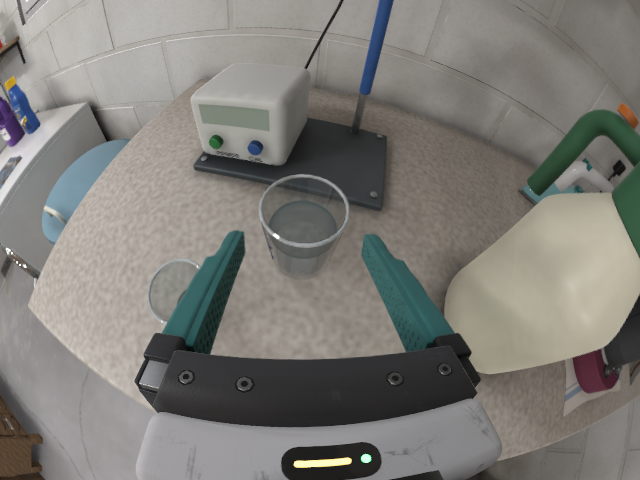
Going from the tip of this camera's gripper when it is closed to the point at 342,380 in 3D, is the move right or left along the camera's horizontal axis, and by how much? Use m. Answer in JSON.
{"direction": "right", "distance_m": 0.016}

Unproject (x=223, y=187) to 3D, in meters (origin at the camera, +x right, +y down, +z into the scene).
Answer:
(-0.124, -0.067, 0.297)

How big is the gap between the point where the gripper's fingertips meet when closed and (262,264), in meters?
0.098

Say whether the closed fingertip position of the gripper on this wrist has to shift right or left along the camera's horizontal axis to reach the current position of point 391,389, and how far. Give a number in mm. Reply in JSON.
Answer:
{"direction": "right", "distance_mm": 28}

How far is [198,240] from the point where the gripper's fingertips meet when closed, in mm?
153

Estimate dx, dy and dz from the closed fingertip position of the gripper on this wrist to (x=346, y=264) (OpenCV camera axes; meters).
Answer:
(0.039, 0.024, 0.092)

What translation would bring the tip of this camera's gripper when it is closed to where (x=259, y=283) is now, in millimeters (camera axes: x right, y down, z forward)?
(-50, 41, 72)

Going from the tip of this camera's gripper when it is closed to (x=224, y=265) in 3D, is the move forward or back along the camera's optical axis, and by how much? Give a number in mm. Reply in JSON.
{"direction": "back", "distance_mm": 50}

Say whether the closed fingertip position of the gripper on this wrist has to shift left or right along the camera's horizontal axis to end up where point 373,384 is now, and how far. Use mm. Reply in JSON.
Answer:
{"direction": "right", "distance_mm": 24}

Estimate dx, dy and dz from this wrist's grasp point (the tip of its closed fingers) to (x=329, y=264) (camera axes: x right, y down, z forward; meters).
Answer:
(0.021, 0.023, 0.090)

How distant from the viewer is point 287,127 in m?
0.259

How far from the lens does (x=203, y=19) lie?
33.6 centimetres

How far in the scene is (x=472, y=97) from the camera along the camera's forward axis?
382 mm

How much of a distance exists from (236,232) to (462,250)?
27.4 centimetres

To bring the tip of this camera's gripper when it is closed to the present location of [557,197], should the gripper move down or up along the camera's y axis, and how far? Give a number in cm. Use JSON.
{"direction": "up", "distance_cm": 3.5}

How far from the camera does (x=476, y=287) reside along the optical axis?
186 millimetres

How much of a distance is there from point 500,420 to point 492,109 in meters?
0.550

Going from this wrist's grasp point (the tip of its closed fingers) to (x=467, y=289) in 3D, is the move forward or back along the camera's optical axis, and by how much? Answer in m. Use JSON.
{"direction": "forward", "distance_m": 0.032}

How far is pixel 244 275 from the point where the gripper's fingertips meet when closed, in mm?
105

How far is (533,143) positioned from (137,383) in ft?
2.338
